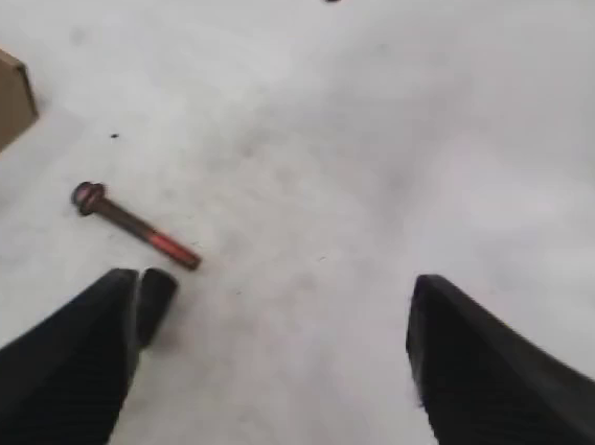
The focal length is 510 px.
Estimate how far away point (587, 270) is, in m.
0.30
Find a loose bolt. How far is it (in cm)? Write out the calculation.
Pixel: (135, 227)
Opposite edges: (73, 190), (197, 253)
Apparent size = √((197 - 73)² + (253 - 190)²) = 139 px
Physical size ≈ 7.3 cm
Distance from the camera = focal length × physical size / apparent size = 510 × 7.3 / 139 = 26.8 cm
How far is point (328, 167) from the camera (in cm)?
31.9
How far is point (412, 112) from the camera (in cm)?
36.1
